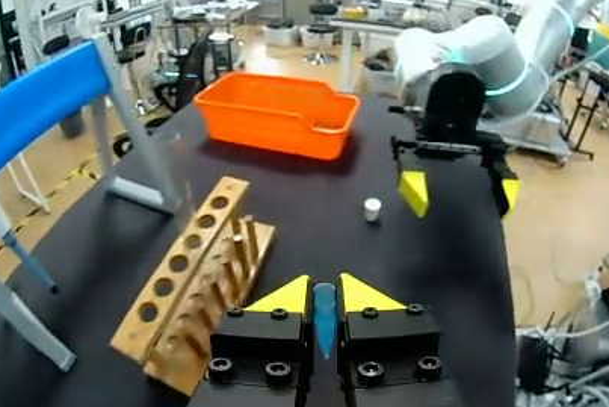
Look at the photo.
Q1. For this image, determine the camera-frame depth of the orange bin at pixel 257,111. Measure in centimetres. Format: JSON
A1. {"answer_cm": 52.8}

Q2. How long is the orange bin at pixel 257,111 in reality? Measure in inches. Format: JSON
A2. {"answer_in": 12.3}

